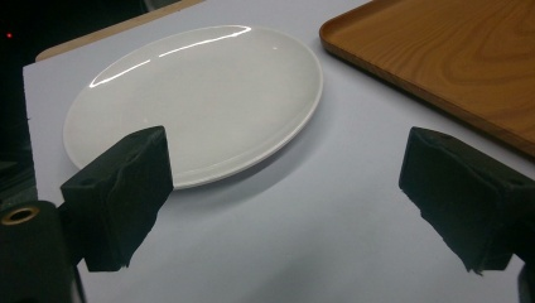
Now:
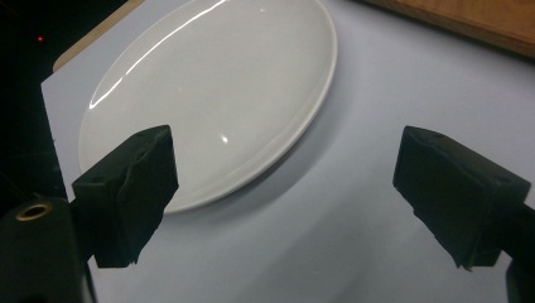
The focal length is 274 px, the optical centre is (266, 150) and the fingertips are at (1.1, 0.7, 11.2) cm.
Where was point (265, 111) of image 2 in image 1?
[253, 123]
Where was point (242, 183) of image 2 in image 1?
[226, 175]
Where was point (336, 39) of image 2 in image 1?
[322, 81]
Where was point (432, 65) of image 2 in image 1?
[393, 112]
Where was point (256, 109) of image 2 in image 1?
[245, 120]
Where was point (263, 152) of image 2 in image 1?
[247, 153]
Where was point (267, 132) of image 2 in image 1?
[253, 139]
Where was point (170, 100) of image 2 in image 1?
[164, 102]
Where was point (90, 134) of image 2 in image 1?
[78, 115]
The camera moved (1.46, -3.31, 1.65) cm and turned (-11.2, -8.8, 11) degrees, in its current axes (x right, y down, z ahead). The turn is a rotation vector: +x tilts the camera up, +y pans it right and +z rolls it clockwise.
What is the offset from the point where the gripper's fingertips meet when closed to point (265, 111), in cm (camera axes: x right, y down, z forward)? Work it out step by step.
Same point in image 1: (253, 123)
Lens distortion: small
Without the rotation = (253, 123) rotated by (11.2, 8.8, -11) degrees = (285, 66)
Parallax in y = 66 - 111 = -45 px
Pixels from centre = 66 - 150 = -84 px
Depth = (focal length * move down - pixels from centre * move ahead) / parallax = (274 * (-3.31) - (-84) * 1.65) / (-45) = (-906.94 - (-138.6)) / (-45) = -768.34 / (-45) = 17.1 cm
Right of the camera = (x - centre x) * depth / focal length = (265 - 266) * 17.1 / 274 = -0.1 cm
Down from the camera = (y - centre y) * depth / focal length = (111 - 150) * 17.1 / 274 = -2.4 cm
From the fingertips = (right, down, depth) - fingertips = (-0.1, -2.4, 17.1) - (1.1, 0.7, 11.2) = (-1.2, -3.1, 5.9) cm
Would the fingertips close on that exact spot? no
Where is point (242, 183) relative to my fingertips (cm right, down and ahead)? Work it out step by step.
Same point in image 1: (226, 175)
Lens distortion: small
Without the rotation = (226, 175) rotated by (11.2, 8.8, -11) degrees = (269, 125)
Parallax in y = 125 - 183 = -58 px
Pixels from centre = 125 - 150 = -25 px
Depth = (focal length * move down - pixels from centre * move ahead) / parallax = (274 * (-3.31) - (-25) * 1.65) / (-58) = (-906.94 - (-41.25)) / (-58) = -865.69 / (-58) = 14.9 cm
Right of the camera = (x - centre x) * depth / focal length = (242 - 266) * 14.9 / 274 = -1.3 cm
Down from the camera = (y - centre y) * depth / focal length = (183 - 150) * 14.9 / 274 = 1.8 cm
From the fingertips = (right, down, depth) - fingertips = (-1.3, 1.8, 14.9) - (1.1, 0.7, 11.2) = (-2.4, 1.1, 3.7) cm
Would the fingertips close on that exact spot? no
